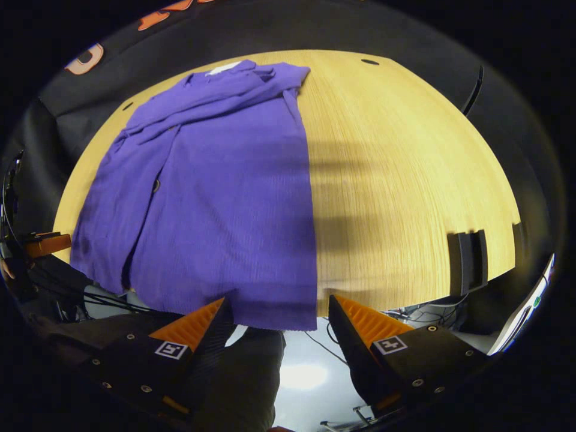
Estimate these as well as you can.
**Question:** Tell me the distance from the camera to the spot at pixel 397,125. Report lengths in cm. Roughly is fine. Just the number.
**Answer:** 21

**Question:** What's the range from the camera to the spot at pixel 149,179, in cm? Roughly is fine. Just the number.
**Answer:** 20

**Question:** If I'm looking through this camera, how far away is the spot at pixel 297,152, in cm? Roughly is fine. Just the number.
**Answer:** 19

**Question:** How far away does the spot at pixel 408,225 sit from the point where this was shot, in cm? Roughly is fine. Just the number.
**Answer:** 16

**Question:** how much further is the spot at pixel 368,143 than the spot at pixel 399,336 from the cam
Report lengths in cm. Roughly is fine. Just the number.
**Answer:** 13

**Question:** Find the distance between the spot at pixel 397,125 and the spot at pixel 408,225. Report lengths in cm. Roughly is fine. Just the number.
**Answer:** 17

**Question:** Are the camera and the spot at pixel 354,266 separated by more than 10 cm?
**Answer:** Yep.

